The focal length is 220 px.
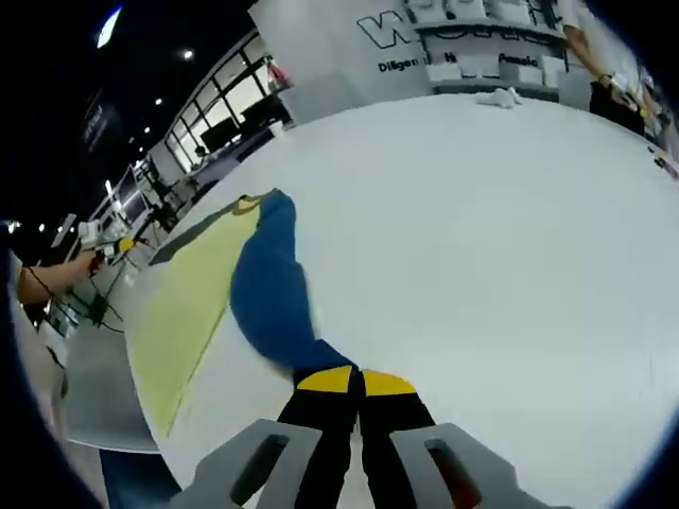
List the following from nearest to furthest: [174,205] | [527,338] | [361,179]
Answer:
[527,338] < [361,179] < [174,205]

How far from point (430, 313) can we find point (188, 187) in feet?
18.404

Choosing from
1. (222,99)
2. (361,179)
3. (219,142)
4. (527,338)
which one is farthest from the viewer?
(222,99)

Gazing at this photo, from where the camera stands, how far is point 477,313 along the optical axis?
141 millimetres

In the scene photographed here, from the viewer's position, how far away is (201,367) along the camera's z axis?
18.9 centimetres

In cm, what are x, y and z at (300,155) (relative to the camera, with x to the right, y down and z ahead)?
(-13.9, -29.6, 54.4)

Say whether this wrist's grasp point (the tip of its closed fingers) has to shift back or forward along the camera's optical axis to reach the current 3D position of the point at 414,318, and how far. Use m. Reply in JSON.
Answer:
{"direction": "forward", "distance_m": 0.030}

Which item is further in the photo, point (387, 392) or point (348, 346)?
point (348, 346)

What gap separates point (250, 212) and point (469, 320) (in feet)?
1.290

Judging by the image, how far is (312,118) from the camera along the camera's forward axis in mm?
1043

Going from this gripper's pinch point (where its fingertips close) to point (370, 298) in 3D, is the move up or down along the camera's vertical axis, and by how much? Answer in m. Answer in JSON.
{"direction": "up", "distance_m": 0.028}

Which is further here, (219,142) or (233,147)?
(219,142)

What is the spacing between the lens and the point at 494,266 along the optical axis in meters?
0.158

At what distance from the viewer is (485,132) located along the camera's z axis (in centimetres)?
32.1

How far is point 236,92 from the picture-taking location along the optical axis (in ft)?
9.323

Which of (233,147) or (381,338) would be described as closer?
(381,338)

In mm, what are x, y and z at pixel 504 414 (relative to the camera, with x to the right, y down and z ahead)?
(92, 91, 90)

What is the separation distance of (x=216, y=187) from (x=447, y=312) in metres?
0.943

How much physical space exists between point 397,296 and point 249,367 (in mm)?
146

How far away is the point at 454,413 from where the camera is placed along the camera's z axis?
0.343 ft

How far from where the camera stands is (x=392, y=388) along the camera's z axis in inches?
3.32

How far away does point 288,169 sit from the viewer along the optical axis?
0.493m

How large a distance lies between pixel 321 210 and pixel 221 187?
0.658m

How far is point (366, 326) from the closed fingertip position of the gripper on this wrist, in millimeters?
40

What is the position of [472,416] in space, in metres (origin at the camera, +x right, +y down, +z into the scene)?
(0.073, 0.091, 0.099)

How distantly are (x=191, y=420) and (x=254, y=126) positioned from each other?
3149 mm

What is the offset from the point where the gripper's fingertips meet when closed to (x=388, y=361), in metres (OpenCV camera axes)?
(0.014, 0.010, 0.015)
